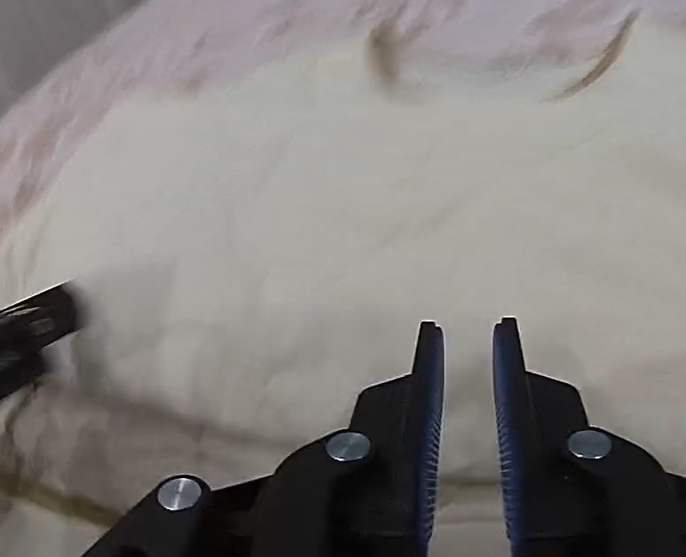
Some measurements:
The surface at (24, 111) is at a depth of 533 millimetres.
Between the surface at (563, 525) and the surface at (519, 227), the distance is 133 millimetres.
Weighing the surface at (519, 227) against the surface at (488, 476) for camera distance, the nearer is the surface at (488, 476).
